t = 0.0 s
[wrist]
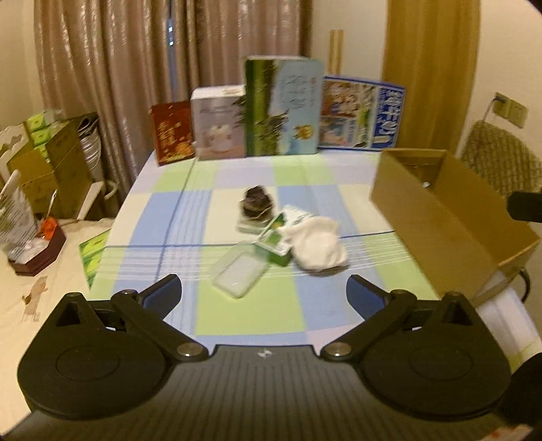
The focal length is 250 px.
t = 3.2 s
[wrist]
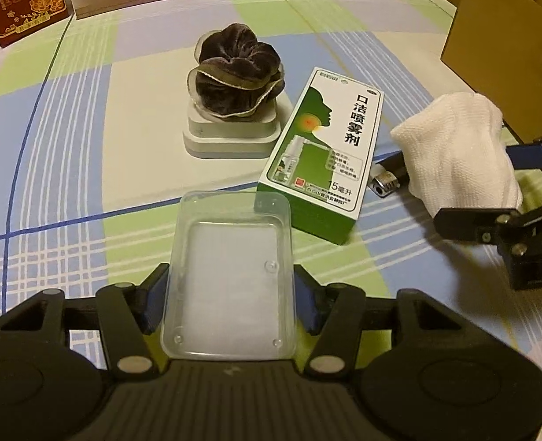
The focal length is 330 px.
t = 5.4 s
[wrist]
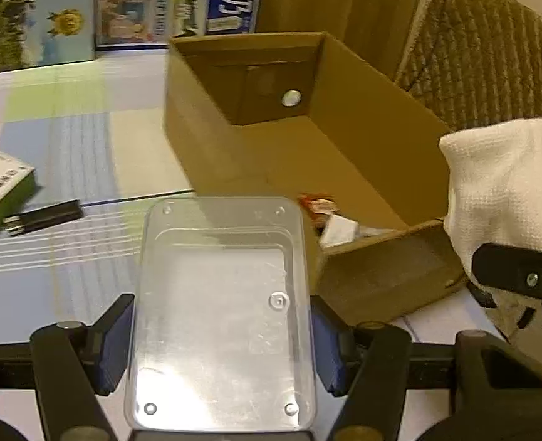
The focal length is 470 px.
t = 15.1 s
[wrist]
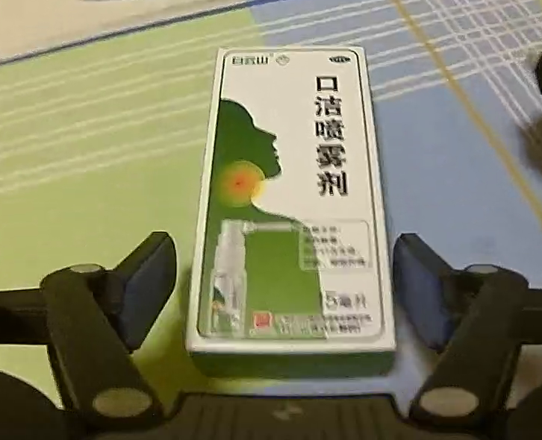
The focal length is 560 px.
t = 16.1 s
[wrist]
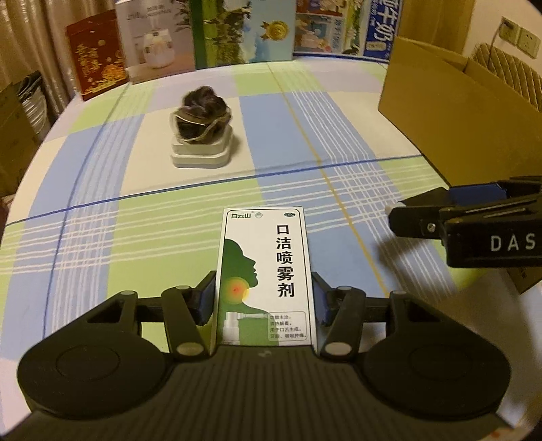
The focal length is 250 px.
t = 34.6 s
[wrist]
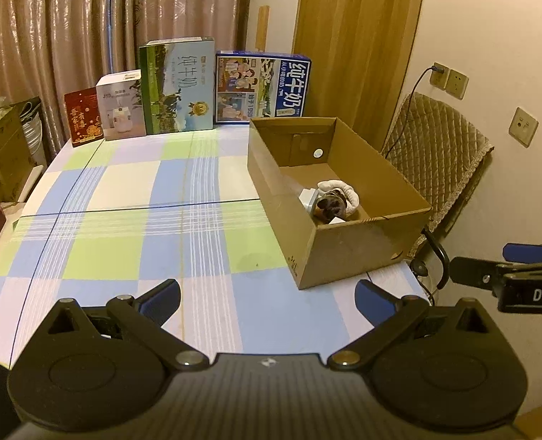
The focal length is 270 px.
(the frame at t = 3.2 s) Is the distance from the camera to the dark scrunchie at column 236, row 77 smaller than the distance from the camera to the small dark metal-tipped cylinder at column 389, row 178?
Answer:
Yes.
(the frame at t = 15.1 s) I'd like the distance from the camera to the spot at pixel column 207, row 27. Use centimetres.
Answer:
Close to 24.2 cm.
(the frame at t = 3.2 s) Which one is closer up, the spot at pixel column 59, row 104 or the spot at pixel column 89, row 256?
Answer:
The spot at pixel column 89, row 256 is nearer.
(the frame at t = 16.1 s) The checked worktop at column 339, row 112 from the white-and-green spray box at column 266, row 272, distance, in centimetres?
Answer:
Straight line: 28.7 cm.
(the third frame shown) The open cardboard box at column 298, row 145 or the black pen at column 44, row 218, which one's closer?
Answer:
The black pen sits closer.
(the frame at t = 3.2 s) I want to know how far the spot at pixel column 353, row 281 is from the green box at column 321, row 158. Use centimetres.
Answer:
Around 6.9 cm, point to point.
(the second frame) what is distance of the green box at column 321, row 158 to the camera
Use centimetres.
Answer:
I'd say 17.6 cm.
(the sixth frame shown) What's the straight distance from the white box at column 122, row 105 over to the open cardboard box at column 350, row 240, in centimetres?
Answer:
Around 66.8 cm, point to point.
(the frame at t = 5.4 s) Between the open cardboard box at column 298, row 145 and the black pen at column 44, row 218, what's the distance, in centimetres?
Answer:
About 32.2 cm apart.
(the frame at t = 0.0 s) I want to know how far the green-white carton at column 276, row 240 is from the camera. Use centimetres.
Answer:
Estimated at 40.4 cm.
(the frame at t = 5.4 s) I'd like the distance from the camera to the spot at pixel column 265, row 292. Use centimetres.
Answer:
13.4 cm, roughly.
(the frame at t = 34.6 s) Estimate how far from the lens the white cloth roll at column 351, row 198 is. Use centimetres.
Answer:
Depth: 48.8 cm.
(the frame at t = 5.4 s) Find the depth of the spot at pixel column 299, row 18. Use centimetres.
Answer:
I'd estimate 90.4 cm.
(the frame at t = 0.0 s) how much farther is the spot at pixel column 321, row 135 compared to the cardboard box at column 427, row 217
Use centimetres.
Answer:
Looks like 35.3 cm.
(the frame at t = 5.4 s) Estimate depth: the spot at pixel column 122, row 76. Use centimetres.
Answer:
Roughly 64.9 cm from the viewpoint.
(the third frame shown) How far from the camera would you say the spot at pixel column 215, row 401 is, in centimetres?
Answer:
Around 11.4 cm.
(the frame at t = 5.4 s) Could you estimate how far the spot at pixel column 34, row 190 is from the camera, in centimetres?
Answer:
That's 44.6 cm.
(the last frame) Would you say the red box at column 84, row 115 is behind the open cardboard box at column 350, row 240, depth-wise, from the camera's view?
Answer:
Yes.
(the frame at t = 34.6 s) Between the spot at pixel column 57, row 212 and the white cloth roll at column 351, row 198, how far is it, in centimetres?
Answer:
My estimate is 61.1 cm.
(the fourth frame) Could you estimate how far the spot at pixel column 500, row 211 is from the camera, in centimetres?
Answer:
That's 19.3 cm.
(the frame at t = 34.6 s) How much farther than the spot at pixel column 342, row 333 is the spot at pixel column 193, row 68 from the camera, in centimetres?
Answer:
Approximately 25.7 cm.
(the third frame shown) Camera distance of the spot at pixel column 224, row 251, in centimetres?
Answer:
Somewhere near 14.2 cm.
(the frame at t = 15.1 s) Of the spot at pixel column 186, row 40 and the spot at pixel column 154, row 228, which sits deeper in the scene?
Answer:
The spot at pixel column 186, row 40 sits farther back.
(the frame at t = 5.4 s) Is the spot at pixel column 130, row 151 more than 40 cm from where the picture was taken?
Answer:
Yes.
